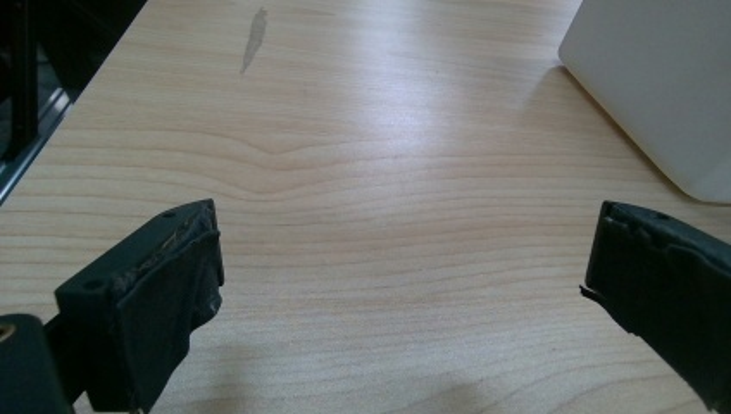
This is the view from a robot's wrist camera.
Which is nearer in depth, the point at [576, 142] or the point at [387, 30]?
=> The point at [576, 142].
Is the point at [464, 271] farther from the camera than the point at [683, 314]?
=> Yes.
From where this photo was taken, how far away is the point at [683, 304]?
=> 6.9 cm.
